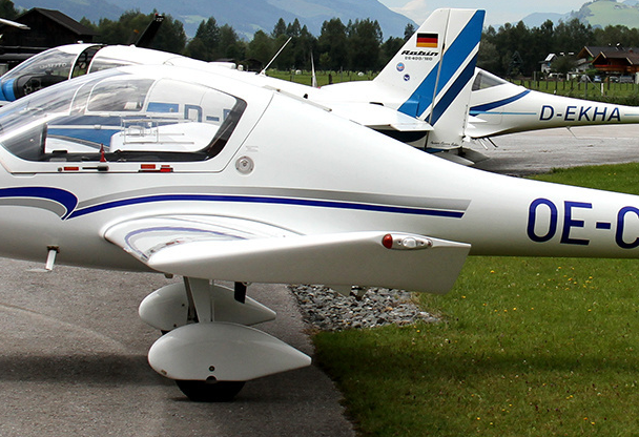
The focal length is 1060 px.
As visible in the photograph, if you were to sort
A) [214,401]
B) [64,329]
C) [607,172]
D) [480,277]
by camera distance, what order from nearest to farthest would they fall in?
[214,401] < [64,329] < [480,277] < [607,172]

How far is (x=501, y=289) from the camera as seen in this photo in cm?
1188

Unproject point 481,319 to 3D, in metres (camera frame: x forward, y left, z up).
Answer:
(10.32, -1.59, -0.99)

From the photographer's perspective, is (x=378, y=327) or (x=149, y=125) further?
(x=378, y=327)

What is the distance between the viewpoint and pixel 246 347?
7.86 meters

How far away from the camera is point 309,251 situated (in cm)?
663

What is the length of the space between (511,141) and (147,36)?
53.5 feet

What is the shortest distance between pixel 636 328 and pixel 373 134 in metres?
3.26

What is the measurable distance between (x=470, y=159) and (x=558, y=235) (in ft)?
69.2

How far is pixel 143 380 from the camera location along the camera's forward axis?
8.49 meters

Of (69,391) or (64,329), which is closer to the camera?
(69,391)

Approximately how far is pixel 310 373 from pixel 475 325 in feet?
6.75

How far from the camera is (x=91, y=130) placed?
27.5 feet

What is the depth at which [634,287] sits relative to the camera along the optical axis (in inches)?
466

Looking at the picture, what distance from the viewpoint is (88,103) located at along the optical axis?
27.8 ft

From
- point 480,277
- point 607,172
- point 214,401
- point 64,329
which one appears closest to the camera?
point 214,401

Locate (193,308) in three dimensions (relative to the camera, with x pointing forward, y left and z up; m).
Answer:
(8.38, 0.95, -0.69)

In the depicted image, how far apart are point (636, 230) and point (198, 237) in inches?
132

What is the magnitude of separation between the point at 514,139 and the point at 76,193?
33.4 meters

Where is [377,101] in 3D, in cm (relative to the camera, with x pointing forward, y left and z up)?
(2608, -145, 288)

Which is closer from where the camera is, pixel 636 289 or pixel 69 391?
pixel 69 391

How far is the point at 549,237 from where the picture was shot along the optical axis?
27.0 feet

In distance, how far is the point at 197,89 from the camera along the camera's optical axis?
8.43 metres
